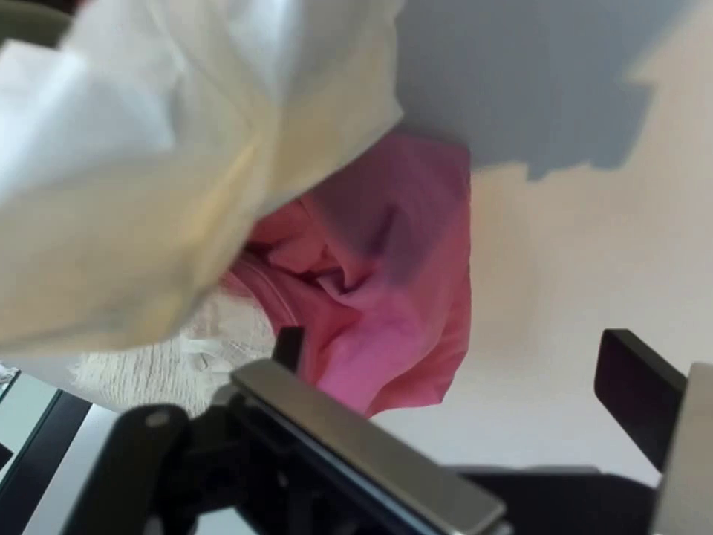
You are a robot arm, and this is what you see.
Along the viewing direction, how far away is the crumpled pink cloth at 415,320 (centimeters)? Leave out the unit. 25.7
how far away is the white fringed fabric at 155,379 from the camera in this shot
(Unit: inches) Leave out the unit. 17.4
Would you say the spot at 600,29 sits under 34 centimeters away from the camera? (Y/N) Y
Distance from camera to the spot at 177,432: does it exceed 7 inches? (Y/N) N
